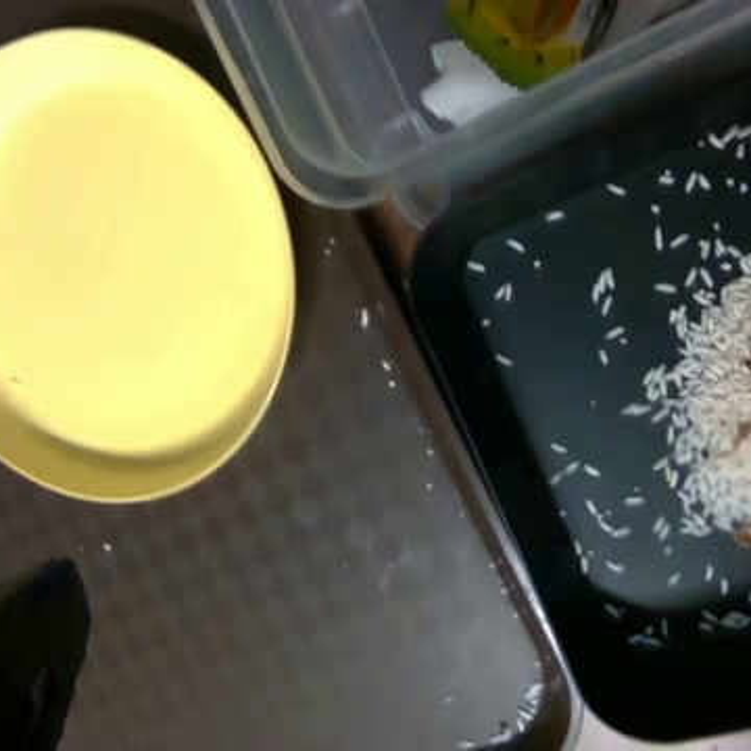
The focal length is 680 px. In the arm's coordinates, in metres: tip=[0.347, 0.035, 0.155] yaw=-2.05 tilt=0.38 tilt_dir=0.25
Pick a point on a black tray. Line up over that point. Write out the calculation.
Black tray: pixel (674, 691)
Spot straight below the gripper: (526, 404)
Error right in the image ≈ 0.057 m
Error up in the image ≈ -0.103 m
Image right, in the arm's axes = (cos(yaw), sin(yaw)) = (cos(-2.05), sin(-2.05)) = (-0.461, -0.887)
Image up, in the arm's axes = (-sin(yaw), cos(yaw)) = (0.887, -0.461)
Move = error right · image right + error up · image up = 0.057 · (-0.461, -0.887) + (-0.103) · (0.887, -0.461) = (-0.118, -0.003) m
Target = tip + move = (0.347, 0.035) + (-0.118, -0.003) = (0.229, 0.032) m
Distance to move = √((-0.118)² + (-0.003)²) = 0.118 m
Lined up already (within 0.02 m)? 0.118 ≥ 0.02, so no
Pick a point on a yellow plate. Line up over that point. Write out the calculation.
Yellow plate: pixel (94, 243)
Spot straight below the gripper: (526, 404)
Error right in the image ≈ -0.181 m
Error up in the image ≈ 0.060 m
Image right, in the arm's axes = (cos(yaw), sin(yaw)) = (cos(-2.05), sin(-2.05)) = (-0.461, -0.887)
Image up, in the arm's axes = (-sin(yaw), cos(yaw)) = (0.887, -0.461)
Move = error right · image right + error up · image up = -0.181 · (-0.461, -0.887) + 0.060 · (0.887, -0.461) = (0.137, 0.133) m
Target = tip + move = (0.347, 0.035) + (0.137, 0.133) = (0.484, 0.168) m
Distance to move = √(0.137² + 0.133²) = 0.191 m
Lined up already (within 0.02 m)? 0.191 ≥ 0.02, so no
